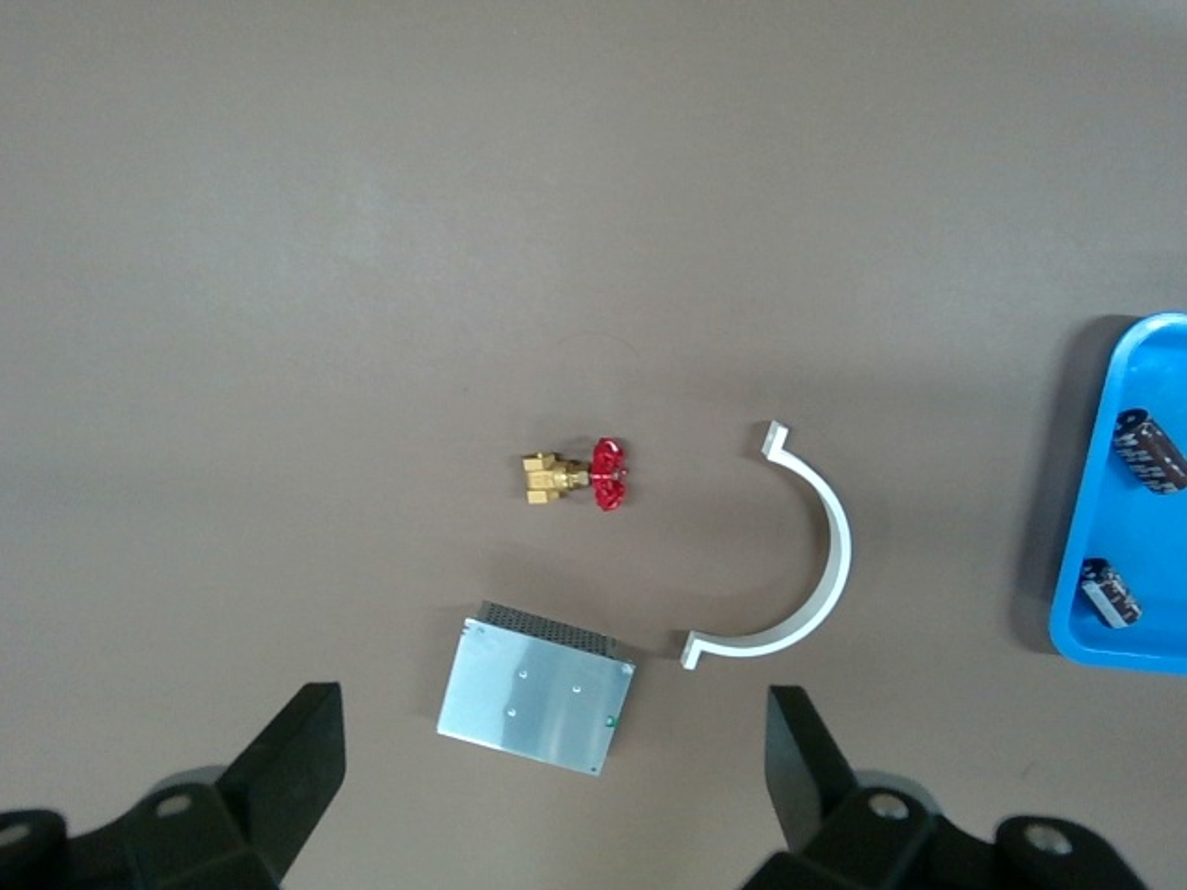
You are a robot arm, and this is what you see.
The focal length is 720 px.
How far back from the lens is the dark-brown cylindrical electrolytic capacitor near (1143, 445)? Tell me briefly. Estimated at 0.51 metres.
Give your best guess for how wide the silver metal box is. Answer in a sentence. I'd put it at 0.13 metres.
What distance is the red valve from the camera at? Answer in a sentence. It's about 0.50 metres away.
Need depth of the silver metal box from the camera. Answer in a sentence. That's 0.54 metres.
